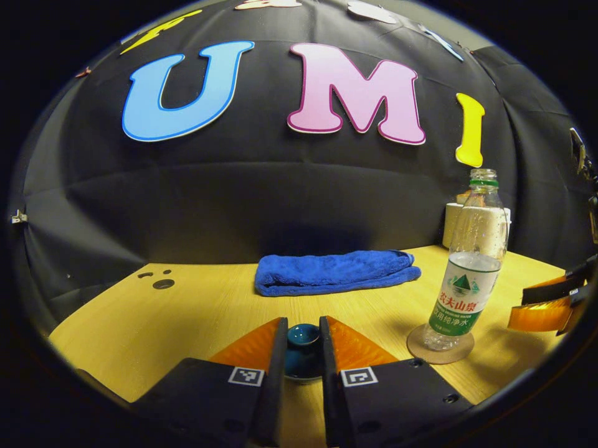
The point at <374, 147> is at a depth of 42 cm.
Looking at the point at <363, 345> and the point at <251, 290>, the camera sits closer to the point at <363, 345>.
In this image, the depth of the point at <323, 238> is roughly 50 cm.
The point at <281, 346> sits 10 cm from the camera.
Measured from the camera, the point at <464, 147> is 42 cm away.
Straight-line distance, the point at <374, 147> to the point at <251, 290>: 45 cm.
Along the camera's viewing axis, the point at <458, 166> is 46 cm out.
